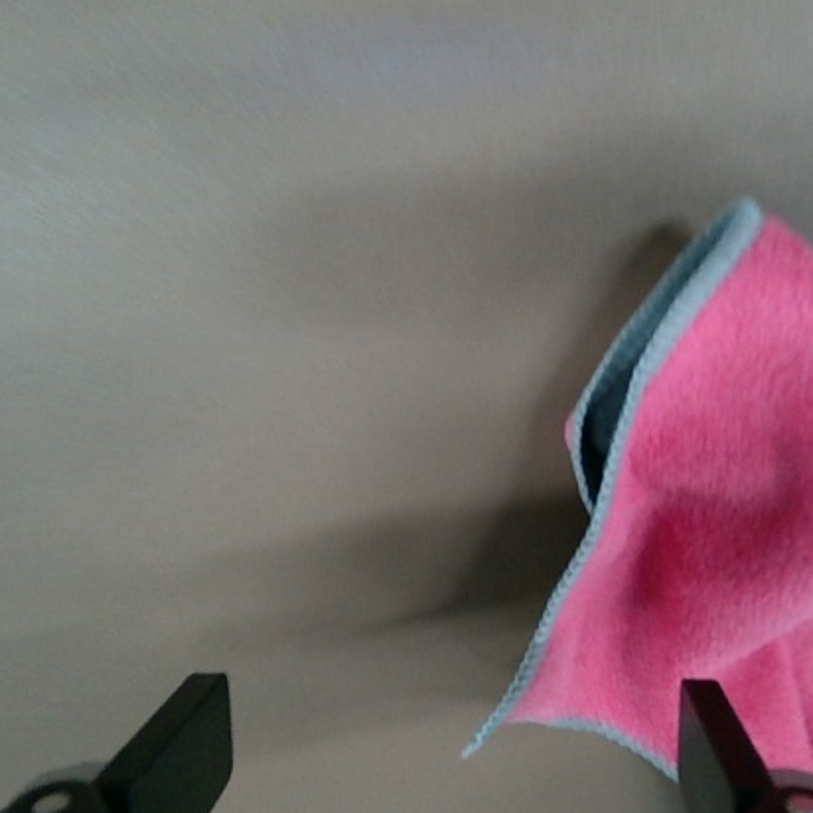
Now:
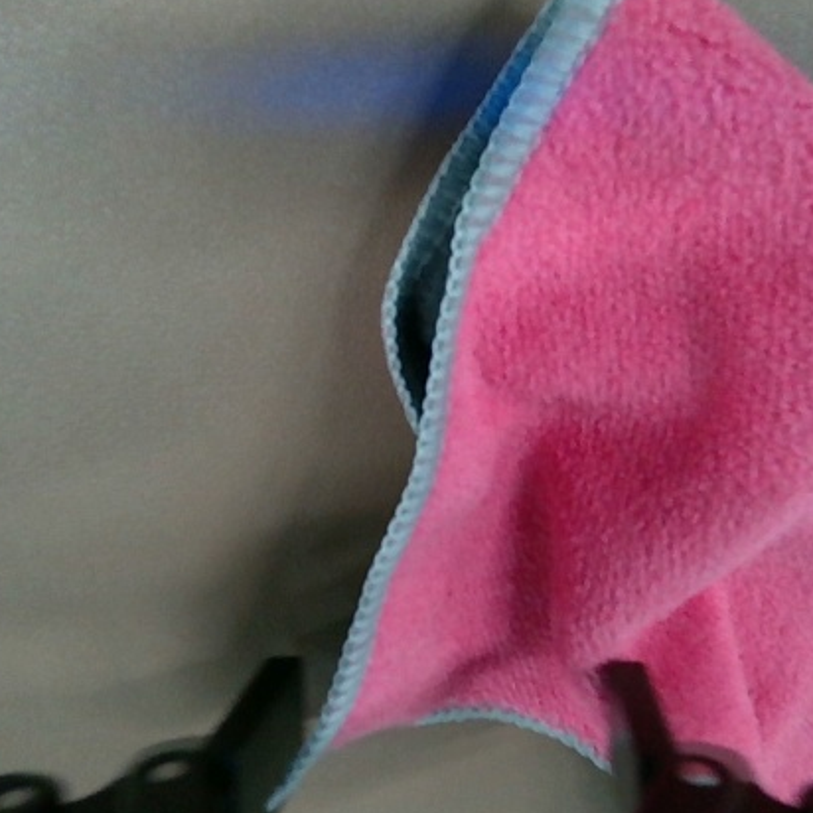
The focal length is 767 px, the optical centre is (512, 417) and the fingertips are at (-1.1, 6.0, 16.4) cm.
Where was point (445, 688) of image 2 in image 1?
[572, 700]
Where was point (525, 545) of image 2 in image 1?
[641, 594]
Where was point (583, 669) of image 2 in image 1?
[680, 694]
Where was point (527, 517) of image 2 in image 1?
[645, 574]
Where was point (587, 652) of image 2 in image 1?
[685, 678]
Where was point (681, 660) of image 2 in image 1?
[758, 697]
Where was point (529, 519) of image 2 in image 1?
[647, 575]
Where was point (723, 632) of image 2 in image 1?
[788, 679]
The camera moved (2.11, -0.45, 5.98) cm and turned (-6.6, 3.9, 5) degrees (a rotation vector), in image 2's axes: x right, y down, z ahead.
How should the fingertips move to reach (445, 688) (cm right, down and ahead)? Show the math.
In image 1: (572, 700)
Lens distortion: small
Without the rotation = (572, 700) rotated by (6.6, -3.9, -5) degrees = (538, 599)
Disparity in x = 538 - 445 = 93 px
Pixels from centre = 538 - 512 = 26 px
Depth = (focal length * move right - pixels from centre * move ahead) / disparity = (767 * 2.11 - 26 * 5.98) / 93 = (1618.37 - 155.48) / 93 = 1462.89 / 93 = 15.7 cm
Right of the camera = (x - centre x) * depth / focal length = (445 - 512) * 15.7 / 767 = -1.4 cm
Down from the camera = (y - centre y) * depth / focal length = (688 - 417) * 15.7 / 767 = 5.5 cm
Offset = (right, down, depth) - fingertips = (-1.4, 5.5, 15.7) - (-1.1, 6.0, 16.4) = (-0.3, -0.5, -0.7) cm
Would the fingertips close on that exact spot? yes
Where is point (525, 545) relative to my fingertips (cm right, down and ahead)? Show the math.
In image 1: (641, 594)
Lens distortion: small
Without the rotation = (641, 594) rotated by (6.6, -3.9, -5) degrees = (597, 493)
Disparity in x = 597 - 525 = 72 px
Pixels from centre = 597 - 512 = 85 px
Depth = (focal length * move right - pixels from centre * move ahead) / disparity = (767 * 2.11 - 85 * 5.98) / 72 = (1618.37 - 508.3) / 72 = 1110.07 / 72 = 15.4 cm
Right of the camera = (x - centre x) * depth / focal length = (525 - 512) * 15.4 / 767 = 0.3 cm
Down from the camera = (y - centre y) * depth / focal length = (545 - 417) * 15.4 / 767 = 2.6 cm
Offset = (right, down, depth) - fingertips = (0.3, 2.6, 15.4) - (-1.1, 6.0, 16.4) = (1.4, -3.4, -1.0) cm
Would the fingertips close on that exact spot? no
